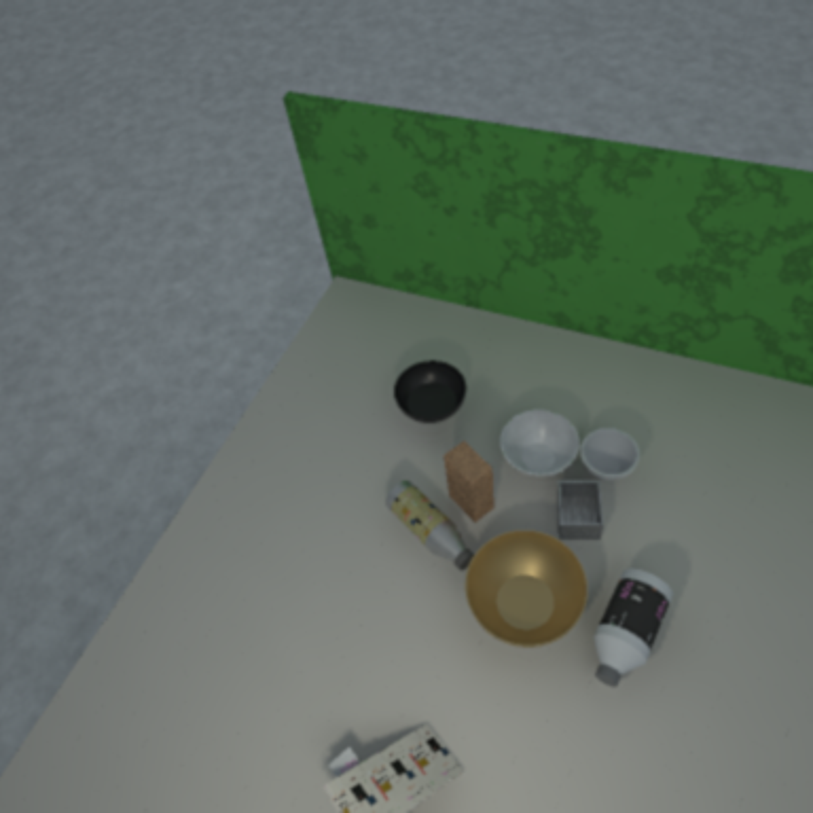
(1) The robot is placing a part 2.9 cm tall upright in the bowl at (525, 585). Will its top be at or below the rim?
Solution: yep
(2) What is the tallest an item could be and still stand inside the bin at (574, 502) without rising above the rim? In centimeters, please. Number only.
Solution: 4.3
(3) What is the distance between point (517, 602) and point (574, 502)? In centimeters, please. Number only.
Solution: 18.1
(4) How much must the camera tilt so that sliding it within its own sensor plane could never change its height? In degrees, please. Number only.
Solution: 37
